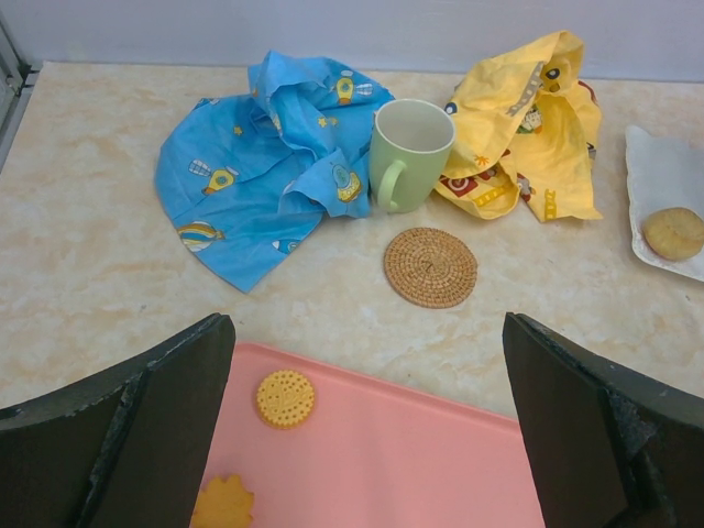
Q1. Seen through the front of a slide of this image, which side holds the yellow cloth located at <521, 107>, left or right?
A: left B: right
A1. B

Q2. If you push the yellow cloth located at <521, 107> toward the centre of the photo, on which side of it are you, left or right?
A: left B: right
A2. B

